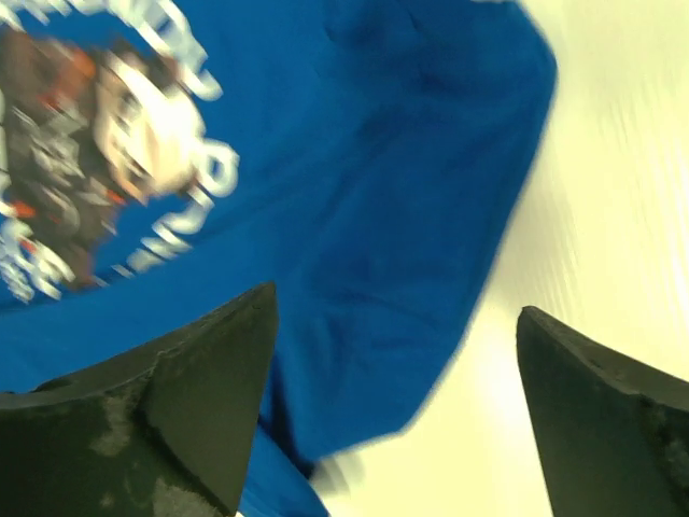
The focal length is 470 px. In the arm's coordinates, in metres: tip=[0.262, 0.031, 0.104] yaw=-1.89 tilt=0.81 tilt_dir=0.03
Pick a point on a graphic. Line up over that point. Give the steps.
Graphic: pixel (90, 145)
Spot straight below the gripper: (452, 273)
Gap right in the image ~ -0.237 m
Gap up in the image ~ 0.069 m
Image right, in the arm's axes = (cos(yaw), sin(yaw)) = (cos(-1.89), sin(-1.89)) = (-0.314, -0.949)
Image up, in the arm's axes = (-sin(yaw), cos(yaw)) = (0.949, -0.314)
Move = gap right * image right + gap up * image up = -0.237 * (-0.314, -0.949) + 0.069 * (0.949, -0.314) = (0.140, 0.203) m
New position = tip + move = (0.262, 0.031) + (0.140, 0.203) = (0.402, 0.234) m
Length of the move = sqrt(0.140**2 + 0.203**2) = 0.247 m
Lined up already (within 0.02 m)? 0.247 >= 0.02, so no
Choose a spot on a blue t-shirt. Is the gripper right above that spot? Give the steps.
Blue t-shirt: pixel (201, 150)
Spot straight below the gripper: (452, 273)
Gap right in the image ~ -0.150 m
Gap up in the image ~ 0.064 m
Image right, in the arm's axes = (cos(yaw), sin(yaw)) = (cos(-1.89), sin(-1.89)) = (-0.314, -0.949)
Image up, in the arm's axes = (-sin(yaw), cos(yaw)) = (0.949, -0.314)
Move = gap right * image right + gap up * image up = -0.150 * (-0.314, -0.949) + 0.064 * (0.949, -0.314) = (0.108, 0.122) m
New position = tip + move = (0.262, 0.031) + (0.108, 0.122) = (0.370, 0.153) m
Length of the move = sqrt(0.108**2 + 0.122**2) = 0.163 m
Lined up (within 0.02 m)? 0.163 >= 0.02, so no
